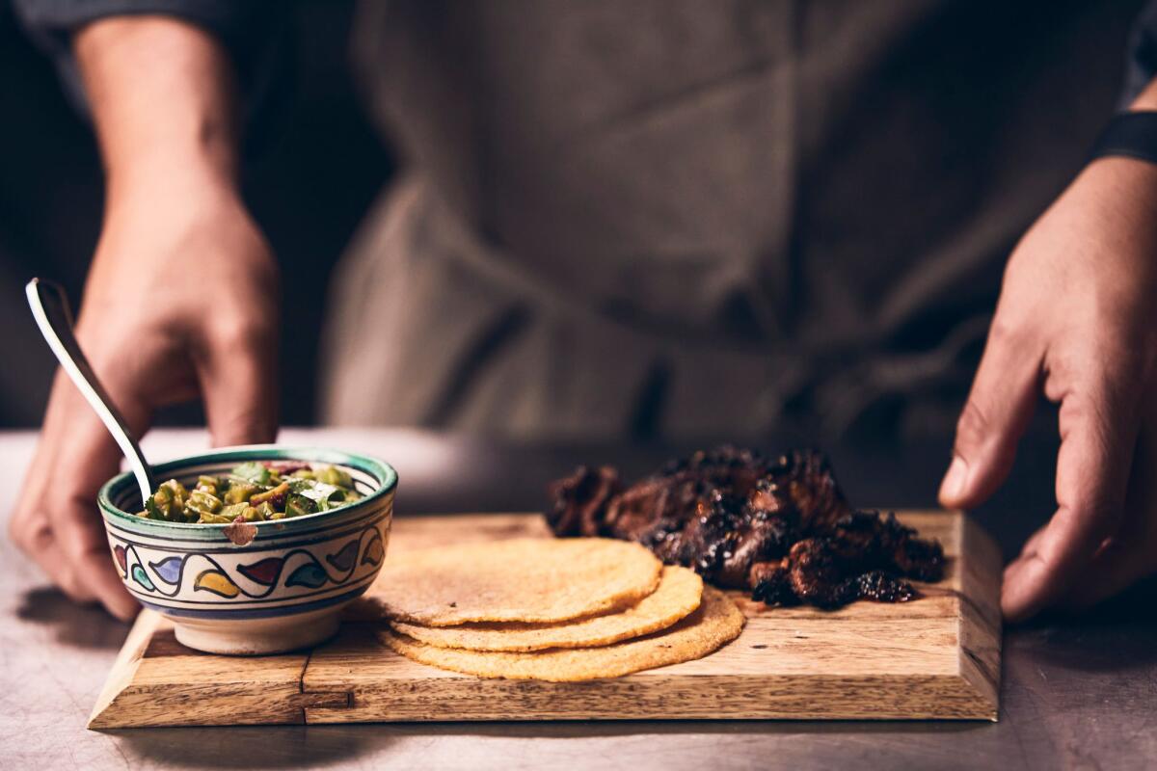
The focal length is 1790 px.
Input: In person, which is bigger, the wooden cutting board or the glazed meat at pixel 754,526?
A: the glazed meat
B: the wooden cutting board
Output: B
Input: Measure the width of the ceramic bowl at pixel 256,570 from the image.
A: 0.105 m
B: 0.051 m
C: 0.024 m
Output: A
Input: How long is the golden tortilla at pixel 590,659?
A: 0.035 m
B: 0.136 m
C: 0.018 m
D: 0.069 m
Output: B
